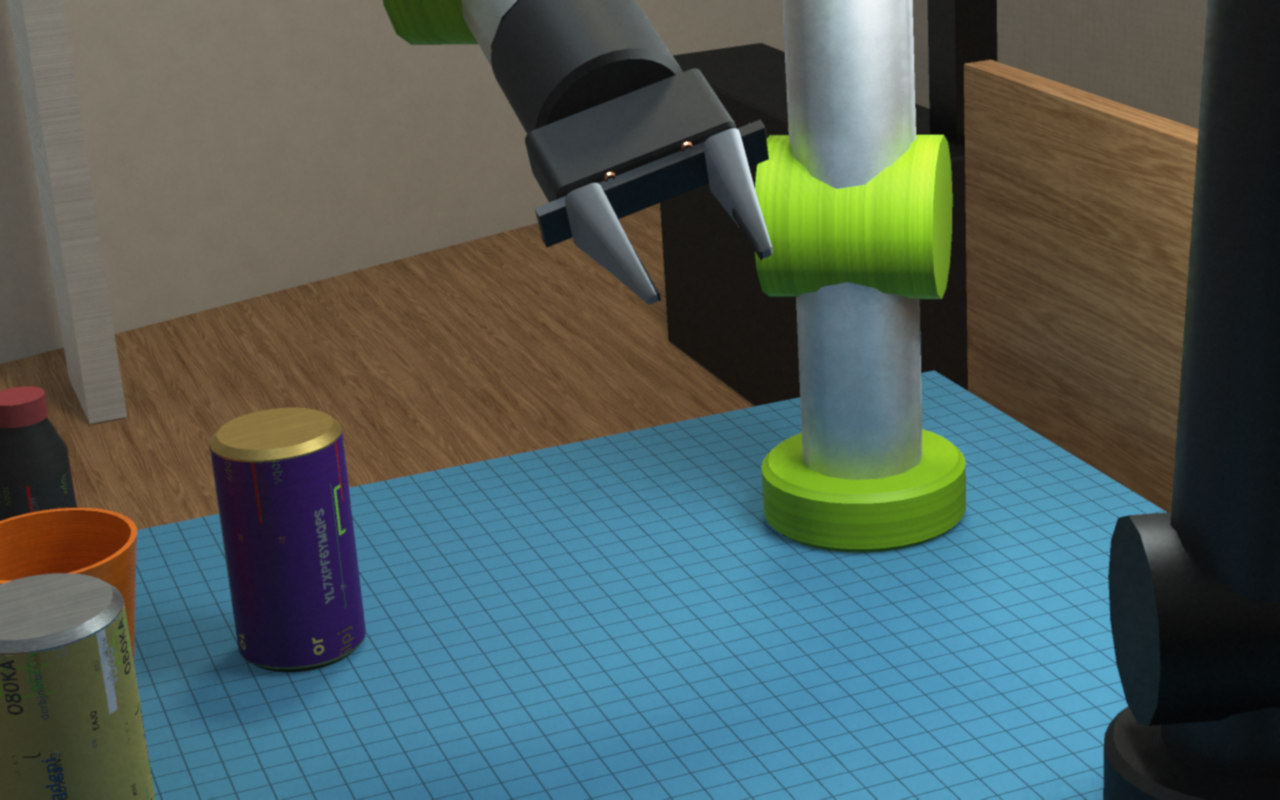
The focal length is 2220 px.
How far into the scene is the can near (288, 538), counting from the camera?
About 1096 mm from the camera.
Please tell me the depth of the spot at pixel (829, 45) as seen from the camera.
1137 mm.
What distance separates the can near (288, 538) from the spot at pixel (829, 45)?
My estimate is 371 mm.
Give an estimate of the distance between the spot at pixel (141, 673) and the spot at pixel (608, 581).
Approximately 251 mm.
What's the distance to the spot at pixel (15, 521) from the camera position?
The camera is 1121 mm from the spot at pixel (15, 521).
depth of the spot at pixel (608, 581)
1204 mm from the camera.
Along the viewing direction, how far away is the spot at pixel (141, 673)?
Looks like 1135 mm.
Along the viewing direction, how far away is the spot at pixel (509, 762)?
Maybe 1026 mm.
